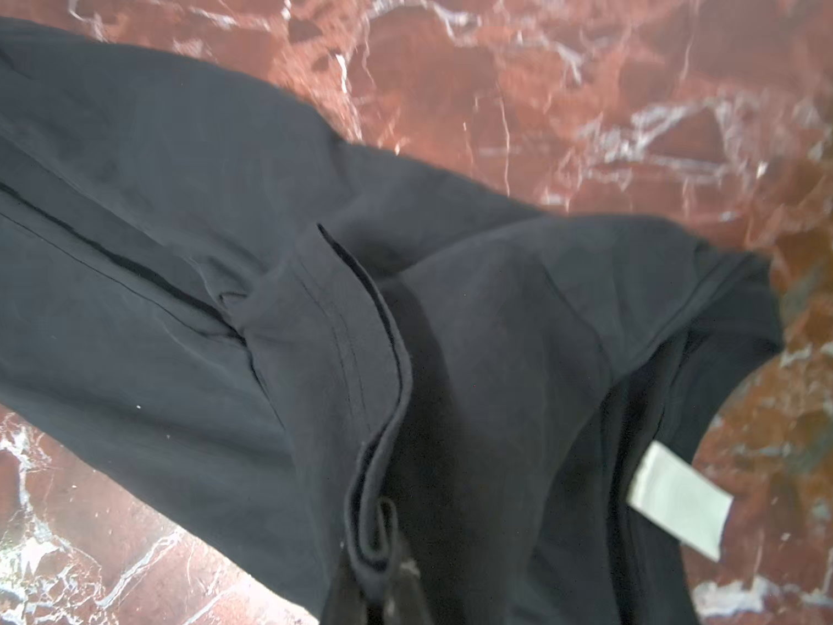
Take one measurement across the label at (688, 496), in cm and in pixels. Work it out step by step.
Real size ≈ 3.2 cm
Edges: (665, 530), (702, 476)
Size in the image = √((702 − 665)² + (530 − 476)²) = 65 px
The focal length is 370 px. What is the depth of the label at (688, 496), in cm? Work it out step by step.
Depth = focal length × real size / size in the image = 370 × 3.2 / 65 = 18.2 cm
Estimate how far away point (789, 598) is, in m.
0.171
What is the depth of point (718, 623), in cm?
17.3
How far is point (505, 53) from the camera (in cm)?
24.4
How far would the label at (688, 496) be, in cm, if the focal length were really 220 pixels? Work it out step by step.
Depth = focal length × real size / size in the image = 220 × 3.2 / 65 = 10.8 cm
